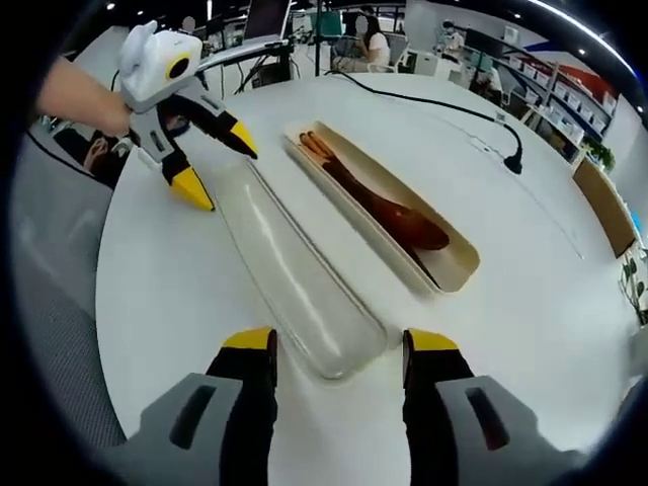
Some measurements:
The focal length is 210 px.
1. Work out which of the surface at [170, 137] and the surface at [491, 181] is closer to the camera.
The surface at [170, 137]
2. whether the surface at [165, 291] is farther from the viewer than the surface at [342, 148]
No
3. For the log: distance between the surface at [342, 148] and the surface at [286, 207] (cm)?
About 9.0 centimeters
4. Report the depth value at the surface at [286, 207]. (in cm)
About 18.6 centimeters
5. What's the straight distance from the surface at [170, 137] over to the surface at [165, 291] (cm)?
About 14.0 centimeters
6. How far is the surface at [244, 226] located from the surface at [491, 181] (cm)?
About 30.3 centimeters
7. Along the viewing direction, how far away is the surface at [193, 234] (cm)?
About 16.7 centimeters
